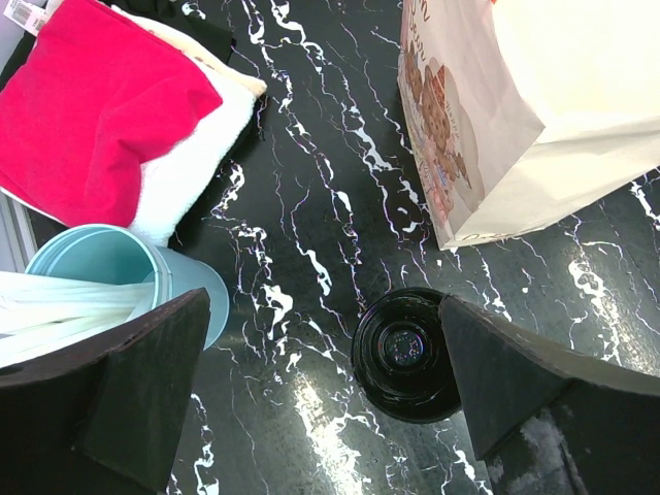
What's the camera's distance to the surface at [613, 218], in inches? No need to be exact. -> ~16 inches
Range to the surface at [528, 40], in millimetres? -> ~176 millimetres
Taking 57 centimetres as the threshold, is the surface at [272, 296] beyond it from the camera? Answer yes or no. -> no
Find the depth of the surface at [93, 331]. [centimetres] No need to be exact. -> ~30 centimetres
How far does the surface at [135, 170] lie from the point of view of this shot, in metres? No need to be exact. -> ~0.41 metres
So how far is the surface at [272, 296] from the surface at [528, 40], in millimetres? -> ~327 millimetres
